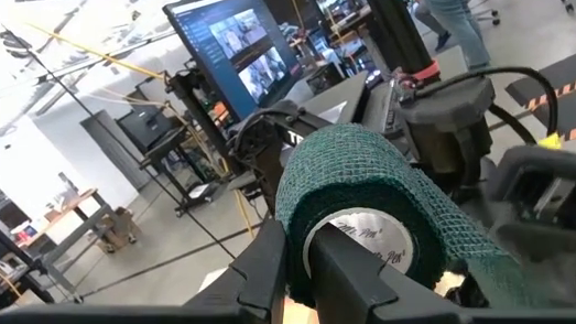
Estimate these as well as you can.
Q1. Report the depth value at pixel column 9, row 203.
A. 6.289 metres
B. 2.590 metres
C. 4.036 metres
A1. C.

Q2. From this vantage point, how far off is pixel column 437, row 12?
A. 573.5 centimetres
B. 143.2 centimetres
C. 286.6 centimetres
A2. C.

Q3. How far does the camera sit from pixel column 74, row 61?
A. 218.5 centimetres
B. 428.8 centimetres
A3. B.

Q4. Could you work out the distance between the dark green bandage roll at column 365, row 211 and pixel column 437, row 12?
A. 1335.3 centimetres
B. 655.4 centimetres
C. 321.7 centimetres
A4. C.

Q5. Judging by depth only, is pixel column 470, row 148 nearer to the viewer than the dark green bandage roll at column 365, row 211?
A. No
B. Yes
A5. A.

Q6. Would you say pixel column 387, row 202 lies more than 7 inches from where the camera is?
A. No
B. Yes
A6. A.

